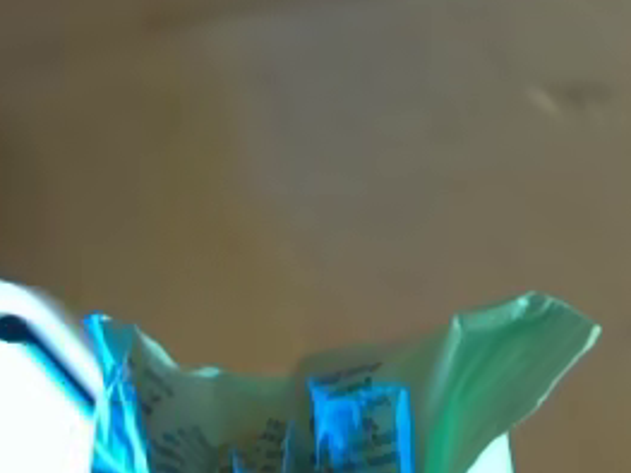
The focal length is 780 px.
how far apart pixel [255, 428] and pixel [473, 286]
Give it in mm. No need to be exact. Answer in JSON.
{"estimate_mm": 174}
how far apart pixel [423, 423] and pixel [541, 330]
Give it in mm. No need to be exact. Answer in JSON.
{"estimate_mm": 19}
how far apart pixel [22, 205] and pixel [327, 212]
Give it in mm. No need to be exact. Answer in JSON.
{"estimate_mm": 102}
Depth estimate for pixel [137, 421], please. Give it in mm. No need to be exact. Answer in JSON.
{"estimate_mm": 123}
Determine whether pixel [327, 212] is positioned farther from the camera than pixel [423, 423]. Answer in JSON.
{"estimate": true}
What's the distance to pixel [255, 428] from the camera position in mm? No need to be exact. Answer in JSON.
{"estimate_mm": 114}
